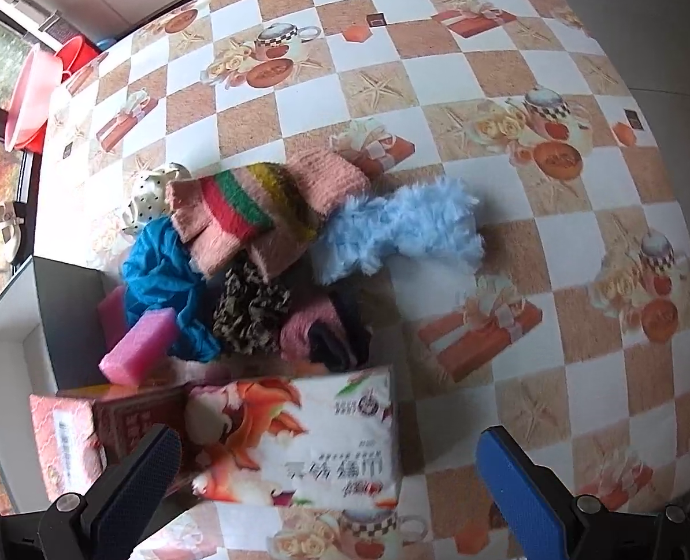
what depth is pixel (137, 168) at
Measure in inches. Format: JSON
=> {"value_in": 13}
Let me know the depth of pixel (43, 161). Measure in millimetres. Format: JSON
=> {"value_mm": 383}
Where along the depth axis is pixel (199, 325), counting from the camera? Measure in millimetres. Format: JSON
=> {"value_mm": 252}
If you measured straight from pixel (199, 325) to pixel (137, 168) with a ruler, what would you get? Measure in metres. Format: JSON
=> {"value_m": 0.22}
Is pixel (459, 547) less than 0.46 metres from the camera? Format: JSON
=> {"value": true}
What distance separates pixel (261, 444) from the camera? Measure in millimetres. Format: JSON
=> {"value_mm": 210}
